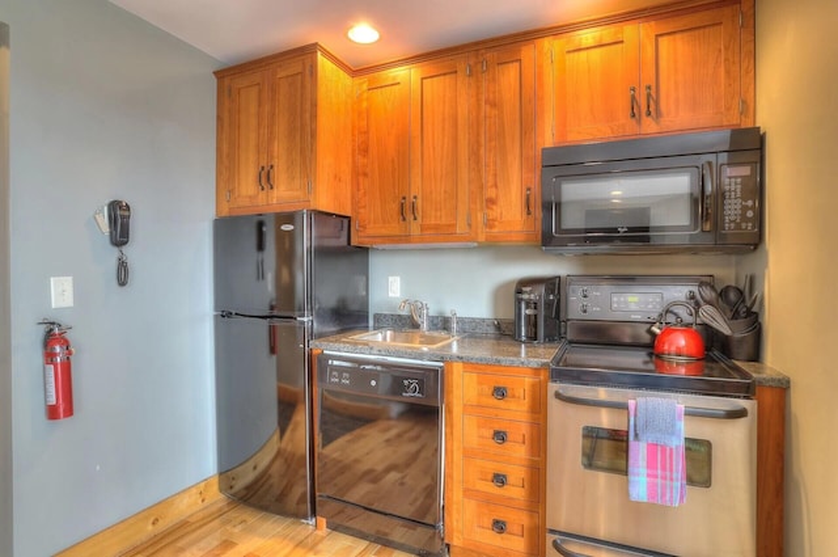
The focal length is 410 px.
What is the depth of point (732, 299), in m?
1.76
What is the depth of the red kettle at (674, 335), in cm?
166.4
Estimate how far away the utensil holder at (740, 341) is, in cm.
162.2
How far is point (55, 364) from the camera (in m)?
1.60
